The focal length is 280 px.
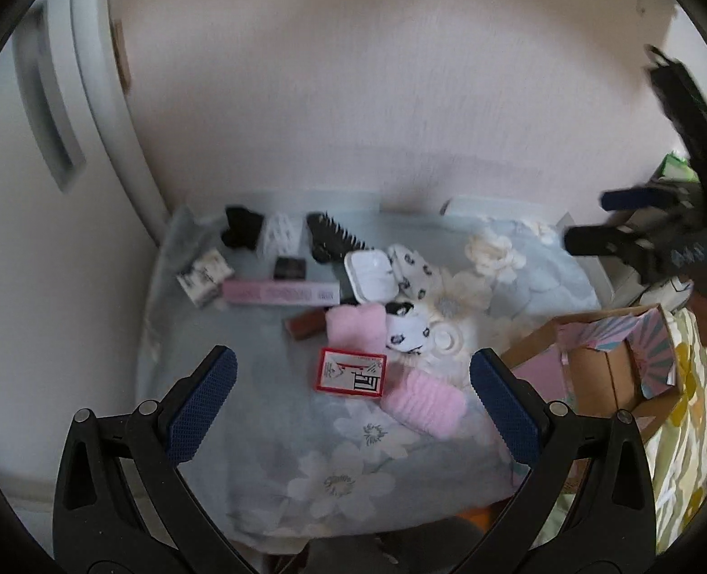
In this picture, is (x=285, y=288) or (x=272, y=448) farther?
(x=285, y=288)

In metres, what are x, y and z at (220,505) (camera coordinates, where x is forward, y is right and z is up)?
(0.184, -0.130, -0.214)

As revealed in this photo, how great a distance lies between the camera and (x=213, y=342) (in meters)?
0.283

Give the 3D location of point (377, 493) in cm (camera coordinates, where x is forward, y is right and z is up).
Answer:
(21.1, 2.4, -19.7)

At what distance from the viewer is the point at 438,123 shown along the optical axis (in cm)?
29.1

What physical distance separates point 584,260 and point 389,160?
0.425 meters

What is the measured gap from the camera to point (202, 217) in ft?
1.244

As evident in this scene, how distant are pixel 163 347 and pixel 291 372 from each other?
0.531ft

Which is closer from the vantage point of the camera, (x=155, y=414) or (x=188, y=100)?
(x=155, y=414)

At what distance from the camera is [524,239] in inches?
16.57

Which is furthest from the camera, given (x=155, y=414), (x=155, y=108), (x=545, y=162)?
(x=545, y=162)

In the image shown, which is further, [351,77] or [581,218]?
[581,218]

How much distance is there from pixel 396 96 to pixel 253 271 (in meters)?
0.278

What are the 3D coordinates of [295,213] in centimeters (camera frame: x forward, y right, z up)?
(40.6, -8.8, 11.2)

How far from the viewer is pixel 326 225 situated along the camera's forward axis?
15.14 inches

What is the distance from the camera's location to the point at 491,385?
85 millimetres

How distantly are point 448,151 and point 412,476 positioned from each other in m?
0.386

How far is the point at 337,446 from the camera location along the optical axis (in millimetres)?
236

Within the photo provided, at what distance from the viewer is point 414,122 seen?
29.2cm

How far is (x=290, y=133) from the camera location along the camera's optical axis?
29.8 cm

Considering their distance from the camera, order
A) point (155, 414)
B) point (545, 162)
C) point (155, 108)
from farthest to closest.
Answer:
point (545, 162) → point (155, 108) → point (155, 414)

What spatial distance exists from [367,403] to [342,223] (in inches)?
9.97

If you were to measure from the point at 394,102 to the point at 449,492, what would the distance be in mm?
428
